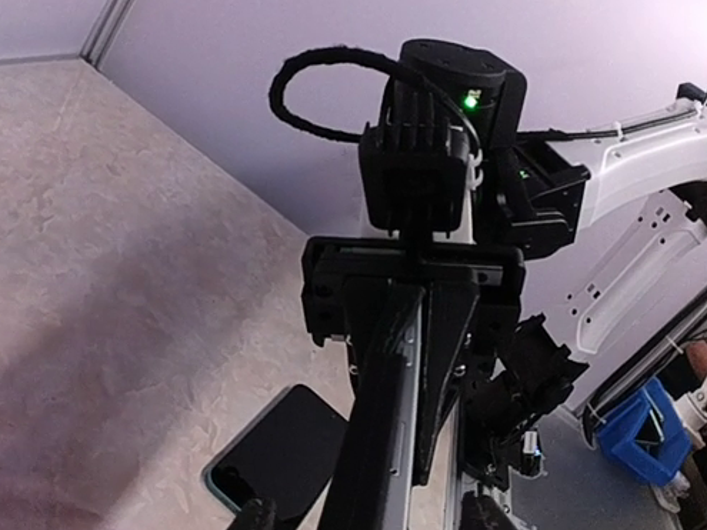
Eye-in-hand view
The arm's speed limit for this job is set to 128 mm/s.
Between the point located at (367, 496) and point (657, 2), what's the distance, in centimeters? Tell me briefly.
It's about 73cm.

I'd like the distance from the camera to point (342, 149). [centimeters] Tell me briefly.
70cm.

What's the distance to point (660, 255) from the camera position, in centimeters? Tell me briefly.
42cm, roughly.

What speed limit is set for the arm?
128 mm/s

For my depth test, please say which of the point located at (367, 496) and point (307, 500) is the farther object. Tell me briefly.
Point (307, 500) is farther.

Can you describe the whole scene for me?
Black robot gripper parts fill the middle of the view, with a small green light glowing near the top and white arm sections to the right. A dark phone-like device lies on a pale, mottled surface in front of a plain light wall. A blue container and some other items sit at the lower right.

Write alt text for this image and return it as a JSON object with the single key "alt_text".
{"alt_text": "A black robot gripper above a pale patterned surface with a dark phone-like device lying on it"}

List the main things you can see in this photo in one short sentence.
A black gripper, white and black robot arm parts, cables, a dark phone-like device, a pale patterned surface and a blue container.

